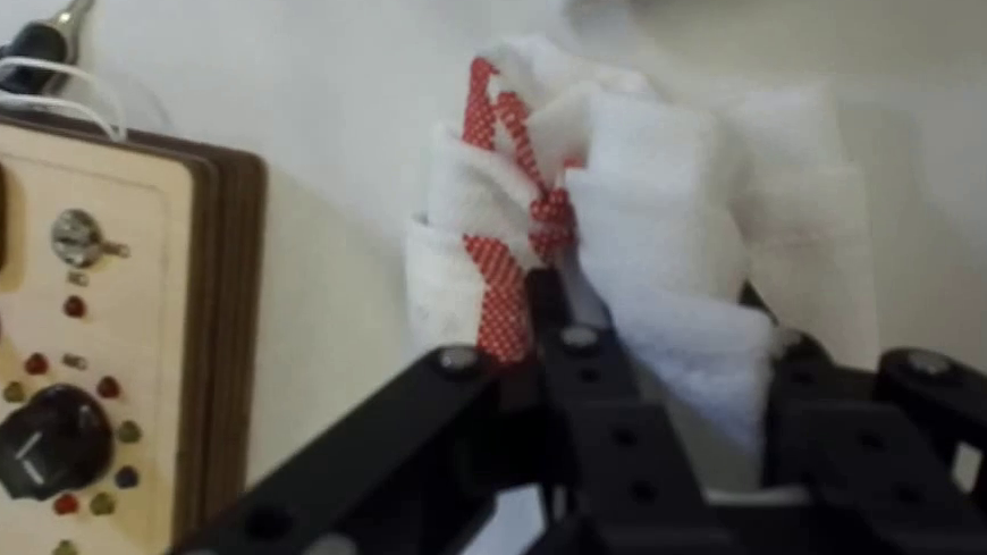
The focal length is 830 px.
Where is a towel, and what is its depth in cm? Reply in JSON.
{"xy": [677, 200], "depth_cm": 13.7}
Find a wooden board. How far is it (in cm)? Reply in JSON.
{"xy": [173, 194], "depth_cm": 19.3}
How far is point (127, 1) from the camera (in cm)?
22.3
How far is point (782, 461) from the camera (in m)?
0.113
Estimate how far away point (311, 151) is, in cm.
21.0
